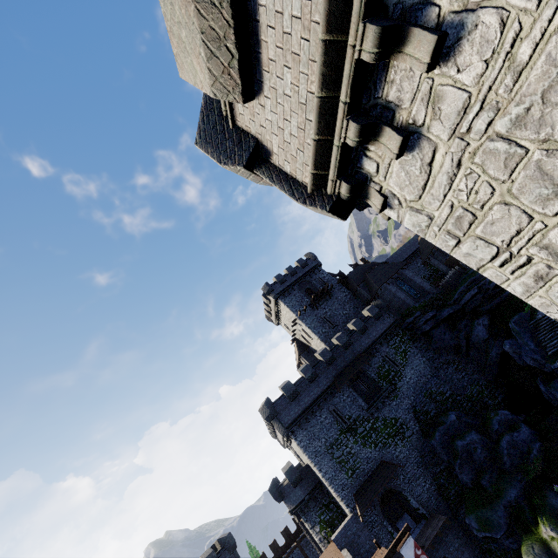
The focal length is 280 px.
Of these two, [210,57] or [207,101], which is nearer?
[210,57]

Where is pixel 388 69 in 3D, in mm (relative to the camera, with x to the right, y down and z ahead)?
(1318, -2526, 3361)

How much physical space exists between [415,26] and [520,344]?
3459cm

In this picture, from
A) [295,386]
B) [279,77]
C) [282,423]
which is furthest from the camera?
[295,386]

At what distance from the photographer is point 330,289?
4603cm

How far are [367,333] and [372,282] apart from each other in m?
8.82

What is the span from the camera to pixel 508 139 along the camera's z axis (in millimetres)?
2857

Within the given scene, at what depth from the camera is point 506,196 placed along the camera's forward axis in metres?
3.16

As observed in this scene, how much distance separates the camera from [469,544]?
24578mm

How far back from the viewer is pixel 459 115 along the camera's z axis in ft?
10.1

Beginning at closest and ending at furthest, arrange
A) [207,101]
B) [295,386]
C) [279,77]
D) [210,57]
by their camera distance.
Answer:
[279,77], [210,57], [207,101], [295,386]

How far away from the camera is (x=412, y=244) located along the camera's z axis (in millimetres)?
59844

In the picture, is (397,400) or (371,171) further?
(397,400)

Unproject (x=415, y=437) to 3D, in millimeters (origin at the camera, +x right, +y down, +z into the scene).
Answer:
(14374, 16670, 29391)

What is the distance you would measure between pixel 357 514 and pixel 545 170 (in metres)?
33.1

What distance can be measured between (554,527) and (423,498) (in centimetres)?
973

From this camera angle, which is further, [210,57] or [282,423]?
[282,423]

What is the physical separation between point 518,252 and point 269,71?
431cm

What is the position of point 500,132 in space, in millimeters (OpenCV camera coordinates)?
(2283, -1512, 2871)

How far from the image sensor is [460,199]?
3561 mm

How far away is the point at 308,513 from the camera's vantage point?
3067 centimetres

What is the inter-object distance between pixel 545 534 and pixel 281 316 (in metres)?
37.2

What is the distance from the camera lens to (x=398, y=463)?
2814 centimetres
